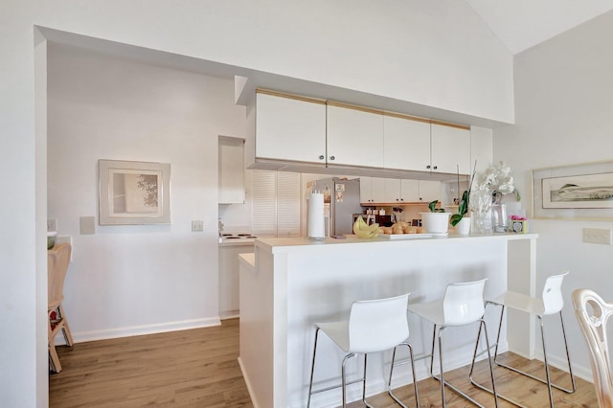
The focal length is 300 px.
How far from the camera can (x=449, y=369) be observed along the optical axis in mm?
2424

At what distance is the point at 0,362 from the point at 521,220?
3532 millimetres

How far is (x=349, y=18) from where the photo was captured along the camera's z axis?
2047mm

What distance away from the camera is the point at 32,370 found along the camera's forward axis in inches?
55.3

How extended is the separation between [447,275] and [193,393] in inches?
82.3

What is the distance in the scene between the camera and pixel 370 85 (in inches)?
82.0

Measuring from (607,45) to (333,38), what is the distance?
1993 mm

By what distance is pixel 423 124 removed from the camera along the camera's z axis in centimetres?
258

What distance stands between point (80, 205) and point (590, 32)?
455 cm

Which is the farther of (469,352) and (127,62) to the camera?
(127,62)

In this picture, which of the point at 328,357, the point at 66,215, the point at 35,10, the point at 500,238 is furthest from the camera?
the point at 66,215

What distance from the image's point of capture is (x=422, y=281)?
7.55 ft

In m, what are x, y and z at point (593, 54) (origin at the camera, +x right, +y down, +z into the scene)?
(2.14, -1.12, 2.24)

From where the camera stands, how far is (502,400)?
80.3 inches

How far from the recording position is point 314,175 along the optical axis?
5098mm

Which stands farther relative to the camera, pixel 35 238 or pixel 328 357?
pixel 328 357

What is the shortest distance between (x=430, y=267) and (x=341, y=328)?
3.31ft

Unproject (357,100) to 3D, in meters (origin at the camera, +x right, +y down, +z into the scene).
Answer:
(0.38, -0.77, 2.23)

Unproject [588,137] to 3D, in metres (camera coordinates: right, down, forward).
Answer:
(2.12, -0.50, 2.26)

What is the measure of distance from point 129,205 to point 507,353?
3.88 metres

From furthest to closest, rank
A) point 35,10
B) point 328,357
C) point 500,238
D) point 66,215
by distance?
point 66,215 > point 500,238 > point 328,357 > point 35,10

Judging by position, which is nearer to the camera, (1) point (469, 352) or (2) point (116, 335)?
(1) point (469, 352)

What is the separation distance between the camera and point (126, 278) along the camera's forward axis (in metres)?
3.07
